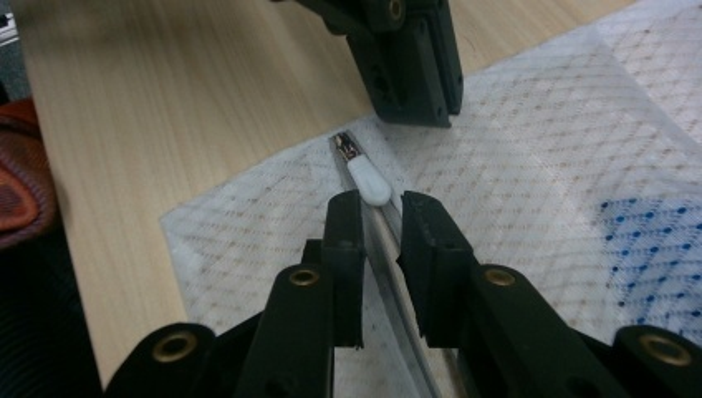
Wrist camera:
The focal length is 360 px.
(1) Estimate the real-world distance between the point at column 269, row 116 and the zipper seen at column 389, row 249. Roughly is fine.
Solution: 73mm
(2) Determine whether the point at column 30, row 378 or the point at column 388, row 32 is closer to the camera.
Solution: the point at column 388, row 32
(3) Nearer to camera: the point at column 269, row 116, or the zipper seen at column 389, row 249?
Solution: the zipper seen at column 389, row 249
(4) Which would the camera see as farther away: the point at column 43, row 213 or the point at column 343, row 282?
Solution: the point at column 43, row 213
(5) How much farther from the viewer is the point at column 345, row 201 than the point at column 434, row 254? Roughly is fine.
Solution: 25mm
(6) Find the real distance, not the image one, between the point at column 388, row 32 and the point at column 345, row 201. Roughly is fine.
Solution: 50mm
